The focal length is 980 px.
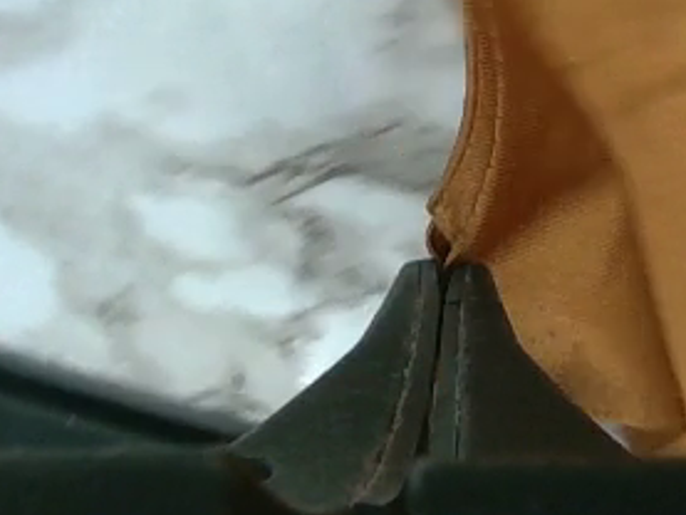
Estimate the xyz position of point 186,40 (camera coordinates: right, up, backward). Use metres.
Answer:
(-0.030, 0.042, -0.192)

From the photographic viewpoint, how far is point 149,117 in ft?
0.664

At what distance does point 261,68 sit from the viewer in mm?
192

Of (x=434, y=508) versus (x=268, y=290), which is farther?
(x=268, y=290)

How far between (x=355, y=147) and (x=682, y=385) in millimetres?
90

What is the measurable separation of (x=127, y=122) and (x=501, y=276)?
8.2 cm

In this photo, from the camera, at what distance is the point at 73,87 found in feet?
0.663

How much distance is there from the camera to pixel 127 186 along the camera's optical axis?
0.696 feet

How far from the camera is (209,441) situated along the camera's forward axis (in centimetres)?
24.7

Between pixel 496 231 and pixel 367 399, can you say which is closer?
pixel 367 399

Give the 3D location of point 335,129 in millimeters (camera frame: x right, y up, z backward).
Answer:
(-1, 26, -197)

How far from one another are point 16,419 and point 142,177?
7.9cm

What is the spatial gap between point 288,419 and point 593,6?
114 millimetres

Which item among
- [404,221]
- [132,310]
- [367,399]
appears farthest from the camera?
[132,310]

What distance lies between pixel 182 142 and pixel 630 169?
9.1cm

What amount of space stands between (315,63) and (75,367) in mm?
98

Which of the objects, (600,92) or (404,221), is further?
(404,221)

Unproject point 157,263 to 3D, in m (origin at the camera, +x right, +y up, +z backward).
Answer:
(-0.040, -0.001, -0.221)

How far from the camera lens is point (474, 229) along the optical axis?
0.184 m

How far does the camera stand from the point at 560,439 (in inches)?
3.25

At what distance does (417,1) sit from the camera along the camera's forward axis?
0.179m

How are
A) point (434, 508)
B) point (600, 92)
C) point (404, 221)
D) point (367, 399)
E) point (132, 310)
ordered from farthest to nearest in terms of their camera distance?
1. point (132, 310)
2. point (404, 221)
3. point (600, 92)
4. point (367, 399)
5. point (434, 508)

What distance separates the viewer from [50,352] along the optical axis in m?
0.240
